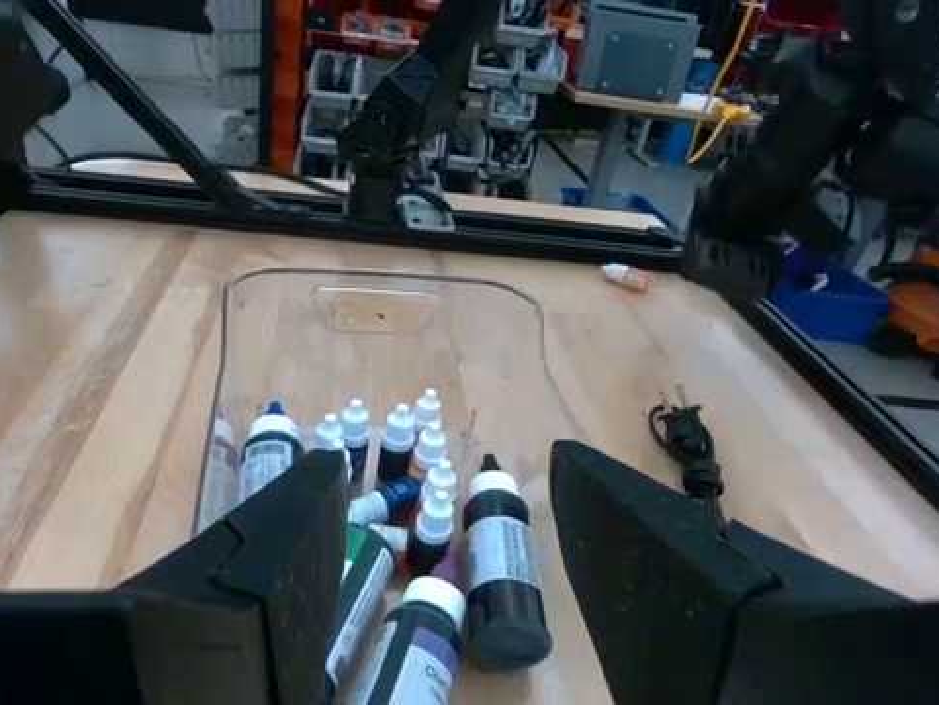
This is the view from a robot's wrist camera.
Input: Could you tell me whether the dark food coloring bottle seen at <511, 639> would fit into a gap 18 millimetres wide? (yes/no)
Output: No.
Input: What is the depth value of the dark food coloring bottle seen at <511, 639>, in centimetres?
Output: 25.0 centimetres.
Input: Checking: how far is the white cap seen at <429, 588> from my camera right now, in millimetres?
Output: It's roughly 261 millimetres from the lens.
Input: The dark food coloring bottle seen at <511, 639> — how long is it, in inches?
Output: Maybe 3.5 inches.
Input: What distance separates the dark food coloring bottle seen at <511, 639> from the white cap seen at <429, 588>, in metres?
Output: Around 0.038 metres.
